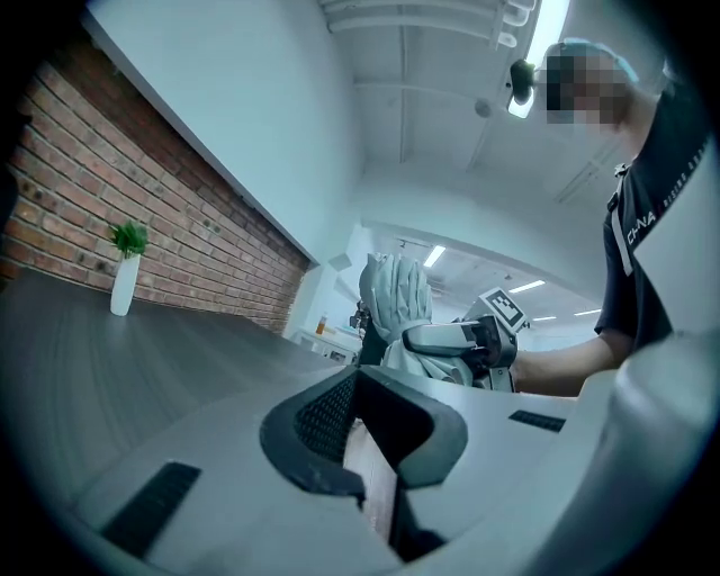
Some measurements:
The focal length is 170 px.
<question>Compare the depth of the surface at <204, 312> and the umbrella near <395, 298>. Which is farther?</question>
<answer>surface at <204, 312></answer>
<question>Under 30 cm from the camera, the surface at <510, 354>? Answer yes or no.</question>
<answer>Yes.</answer>
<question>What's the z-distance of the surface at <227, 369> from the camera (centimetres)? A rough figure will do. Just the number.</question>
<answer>39</answer>
